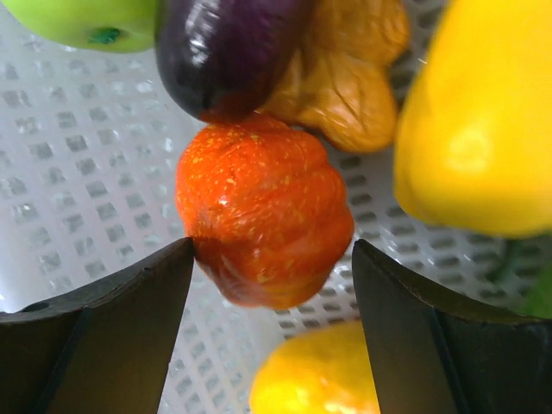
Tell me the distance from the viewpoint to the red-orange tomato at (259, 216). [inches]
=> About 4.4 in from the camera.
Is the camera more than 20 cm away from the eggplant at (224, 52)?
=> Nope.
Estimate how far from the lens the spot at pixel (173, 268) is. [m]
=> Roughly 0.124 m.
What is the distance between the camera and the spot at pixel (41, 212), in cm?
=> Looks like 12.9 cm.
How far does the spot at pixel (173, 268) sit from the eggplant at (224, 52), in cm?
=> Close to 7.7 cm.
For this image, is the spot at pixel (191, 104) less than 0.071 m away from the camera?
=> Nope.
